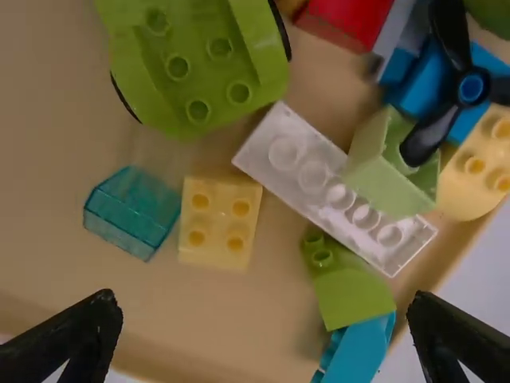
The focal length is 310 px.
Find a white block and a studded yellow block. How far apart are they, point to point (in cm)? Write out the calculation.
White block: pixel (285, 155), depth ~ 12.9 cm
Studded yellow block: pixel (220, 207), depth ~ 13.2 cm
Gap across the image ~ 3.5 cm
Depth gap = 13.2 - 12.9 = 0.3 cm
Total distance = sqrt(gap across the image**2 + depth gap**2) = sqrt(3.5**2 + 0.3**2) = 3.5 cm
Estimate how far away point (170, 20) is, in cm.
10.5
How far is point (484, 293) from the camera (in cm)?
17.4
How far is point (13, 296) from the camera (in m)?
0.165
